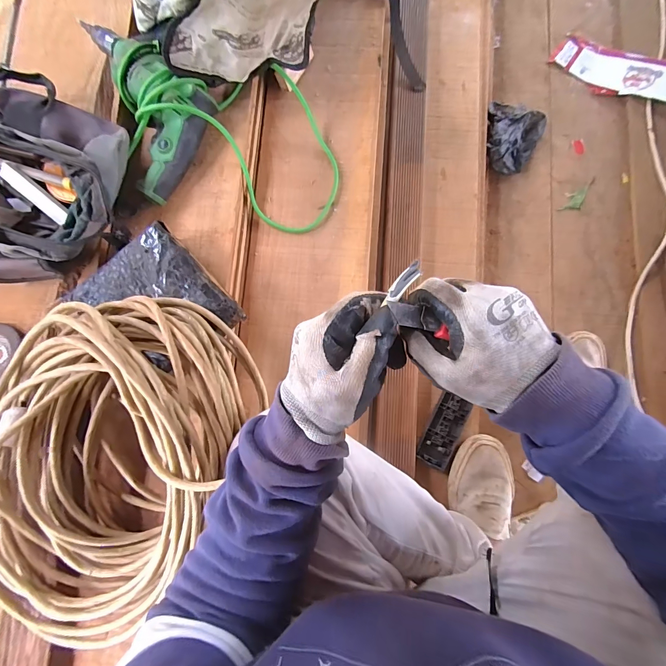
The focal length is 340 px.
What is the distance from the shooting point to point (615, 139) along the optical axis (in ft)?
2.724

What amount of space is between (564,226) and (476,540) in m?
0.711

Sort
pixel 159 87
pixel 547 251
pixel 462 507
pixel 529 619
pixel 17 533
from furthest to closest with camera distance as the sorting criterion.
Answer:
pixel 547 251
pixel 462 507
pixel 159 87
pixel 17 533
pixel 529 619

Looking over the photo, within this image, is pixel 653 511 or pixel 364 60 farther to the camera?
pixel 364 60

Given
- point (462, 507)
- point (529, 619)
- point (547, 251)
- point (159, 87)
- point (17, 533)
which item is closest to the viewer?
point (529, 619)

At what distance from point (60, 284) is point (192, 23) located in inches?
14.98

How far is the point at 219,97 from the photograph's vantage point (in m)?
0.562

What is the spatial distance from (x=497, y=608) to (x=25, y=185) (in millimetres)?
799

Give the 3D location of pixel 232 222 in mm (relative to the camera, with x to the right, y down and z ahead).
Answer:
(-155, -169, 529)

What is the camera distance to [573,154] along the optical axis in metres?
0.824

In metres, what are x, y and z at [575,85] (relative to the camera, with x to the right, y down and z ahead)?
(0.600, -0.614, 0.854)

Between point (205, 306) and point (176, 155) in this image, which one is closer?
point (205, 306)

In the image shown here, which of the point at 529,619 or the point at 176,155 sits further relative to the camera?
the point at 176,155

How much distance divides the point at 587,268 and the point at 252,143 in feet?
2.489

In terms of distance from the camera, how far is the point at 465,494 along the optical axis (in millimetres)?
588

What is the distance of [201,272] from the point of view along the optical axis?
45.6 centimetres

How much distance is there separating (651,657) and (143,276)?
63.0 cm

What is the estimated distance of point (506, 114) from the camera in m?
0.801

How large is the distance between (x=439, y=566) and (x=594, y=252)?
2.465 feet

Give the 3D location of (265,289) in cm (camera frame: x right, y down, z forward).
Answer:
(-10.8, -6.9, 55.1)

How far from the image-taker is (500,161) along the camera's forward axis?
78.4 cm

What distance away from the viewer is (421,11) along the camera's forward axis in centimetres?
74.3

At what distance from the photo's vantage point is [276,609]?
0.954ft
